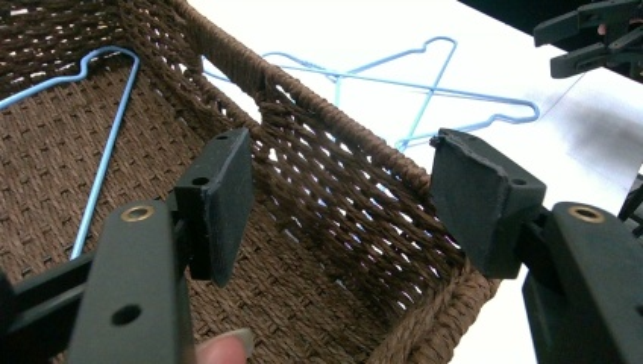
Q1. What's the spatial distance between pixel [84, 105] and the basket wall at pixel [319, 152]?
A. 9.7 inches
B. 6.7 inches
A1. A. 9.7 inches

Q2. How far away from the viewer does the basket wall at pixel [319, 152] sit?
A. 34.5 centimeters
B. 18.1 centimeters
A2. B. 18.1 centimeters

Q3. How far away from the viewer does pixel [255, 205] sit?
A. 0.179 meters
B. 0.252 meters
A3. B. 0.252 meters

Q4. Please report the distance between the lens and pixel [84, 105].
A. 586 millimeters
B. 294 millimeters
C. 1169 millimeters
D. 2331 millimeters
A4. B. 294 millimeters

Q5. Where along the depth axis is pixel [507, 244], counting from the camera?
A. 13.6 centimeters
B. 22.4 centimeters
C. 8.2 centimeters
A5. C. 8.2 centimeters

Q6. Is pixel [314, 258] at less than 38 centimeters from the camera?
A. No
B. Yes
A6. B. Yes

